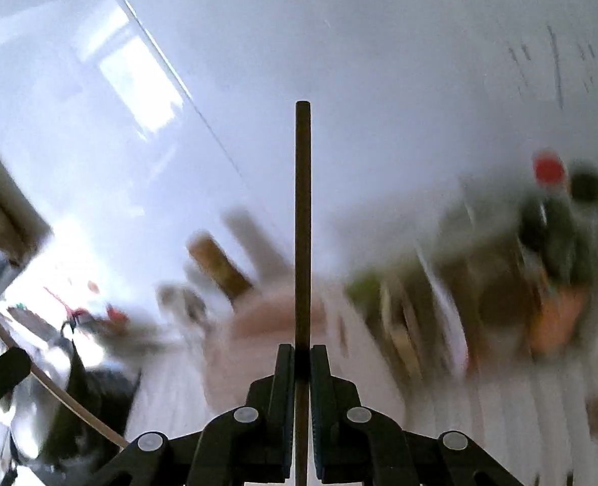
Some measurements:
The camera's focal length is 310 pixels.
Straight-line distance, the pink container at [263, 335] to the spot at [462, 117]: 275 millimetres.
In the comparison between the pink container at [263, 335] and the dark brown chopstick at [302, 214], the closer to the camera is the dark brown chopstick.
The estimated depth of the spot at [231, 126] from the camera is 306 millimetres.
